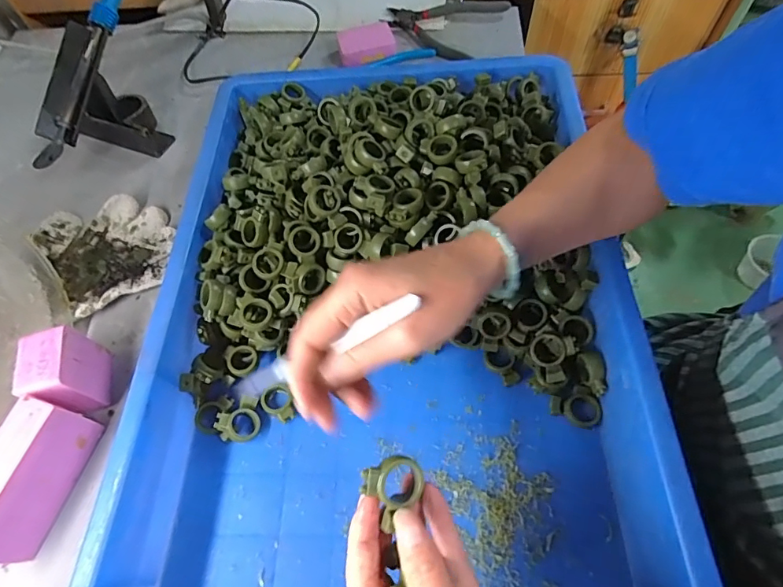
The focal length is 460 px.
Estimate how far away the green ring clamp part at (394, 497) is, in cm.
25.0
